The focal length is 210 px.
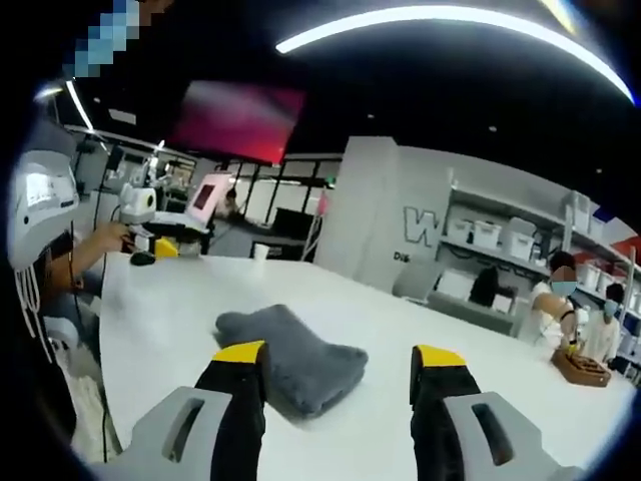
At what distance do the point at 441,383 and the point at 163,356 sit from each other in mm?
344

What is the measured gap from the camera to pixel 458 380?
5.8 centimetres

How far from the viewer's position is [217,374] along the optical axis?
67 millimetres

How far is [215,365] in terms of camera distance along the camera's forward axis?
0.240 feet

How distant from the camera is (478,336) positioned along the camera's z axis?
1.183 ft

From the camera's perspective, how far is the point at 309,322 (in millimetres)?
428

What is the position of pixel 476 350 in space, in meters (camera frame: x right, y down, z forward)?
(0.279, 0.194, 0.303)

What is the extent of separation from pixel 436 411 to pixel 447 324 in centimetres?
48.1

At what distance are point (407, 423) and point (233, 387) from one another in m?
0.21

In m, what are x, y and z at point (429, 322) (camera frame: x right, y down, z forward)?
(0.239, 0.178, 0.455)

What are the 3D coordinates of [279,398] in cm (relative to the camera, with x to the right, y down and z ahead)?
(-5.9, 17.3, 19.7)

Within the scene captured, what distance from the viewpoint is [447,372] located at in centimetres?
6.5

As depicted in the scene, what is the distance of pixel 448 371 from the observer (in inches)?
2.57

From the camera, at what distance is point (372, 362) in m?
0.29

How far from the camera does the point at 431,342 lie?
352 millimetres
